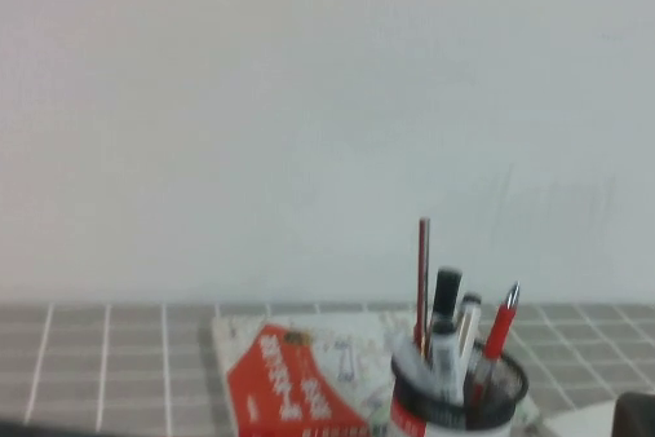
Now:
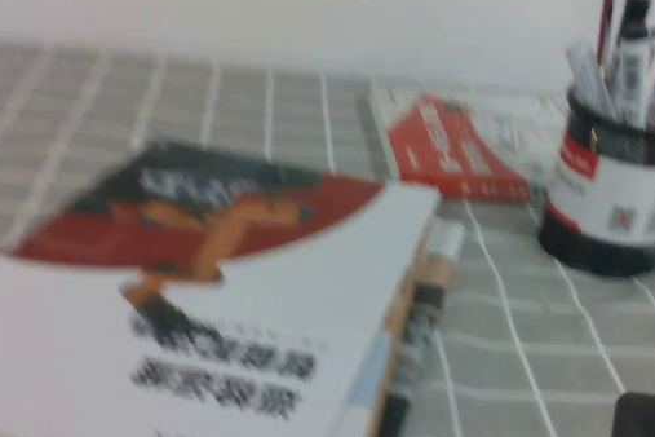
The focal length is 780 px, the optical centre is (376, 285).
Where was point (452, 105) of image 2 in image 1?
[294, 334]
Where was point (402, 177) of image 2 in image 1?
[240, 436]
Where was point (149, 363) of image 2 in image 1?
out of view
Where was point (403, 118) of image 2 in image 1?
[244, 358]
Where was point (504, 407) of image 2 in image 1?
out of view
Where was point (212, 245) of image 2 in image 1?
out of view
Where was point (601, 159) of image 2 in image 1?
[428, 426]
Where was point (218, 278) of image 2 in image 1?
out of view
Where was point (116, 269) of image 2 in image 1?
out of view
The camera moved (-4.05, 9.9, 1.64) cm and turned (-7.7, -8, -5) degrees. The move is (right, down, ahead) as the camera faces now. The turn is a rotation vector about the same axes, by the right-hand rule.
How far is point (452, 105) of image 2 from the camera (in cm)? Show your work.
In image 1: (294, 334)
Lens distortion: small
With the camera's turn undone = (294, 334) rotated by (7.7, 8, 5) degrees = (404, 226)
Parallax in y = 226 − 105 = 121 px
Pixels from centre = 226 − 285 = -59 px
Depth = (focal length × move down − pixels from centre × move ahead) ÷ parallax = (780 × 9.9 − (-59) × 1.64) ÷ 121 = (7722 − (-96.76)) ÷ 121 = 7818.76 ÷ 121 = 64.6 cm
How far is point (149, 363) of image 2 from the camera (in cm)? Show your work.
In image 1: out of view, so can't triangulate
Estimated depth ≈ 36.8 cm
